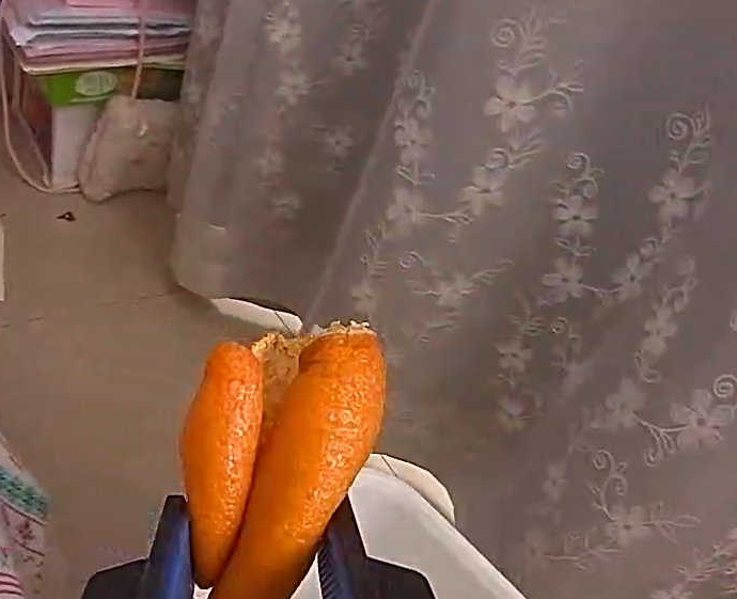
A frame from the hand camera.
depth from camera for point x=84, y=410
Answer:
25.1 in
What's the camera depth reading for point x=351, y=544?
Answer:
3.9 in
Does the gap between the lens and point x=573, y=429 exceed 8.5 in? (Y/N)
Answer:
Y
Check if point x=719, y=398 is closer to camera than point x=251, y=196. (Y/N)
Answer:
Y
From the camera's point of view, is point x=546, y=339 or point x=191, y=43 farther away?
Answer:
Point x=191, y=43
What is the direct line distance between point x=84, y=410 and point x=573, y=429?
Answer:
19.0 in
